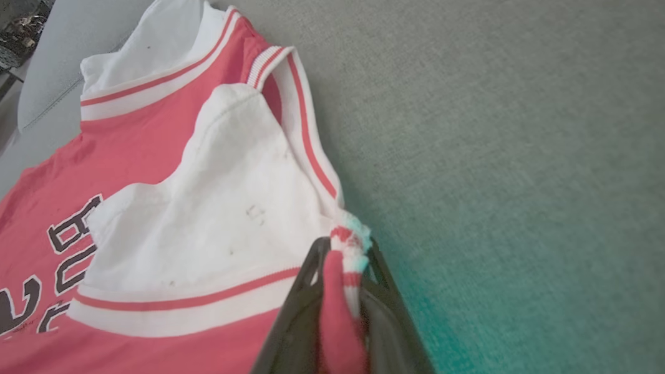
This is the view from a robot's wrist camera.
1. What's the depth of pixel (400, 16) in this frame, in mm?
181 mm
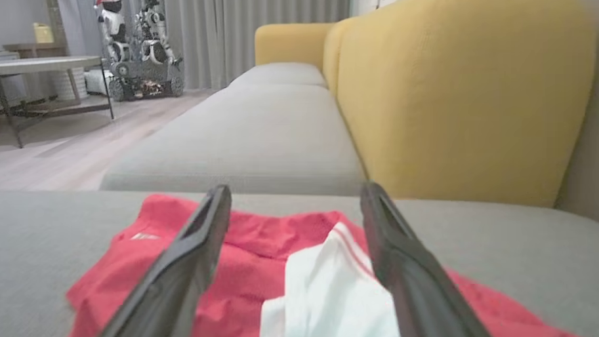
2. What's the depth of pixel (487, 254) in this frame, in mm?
339 mm
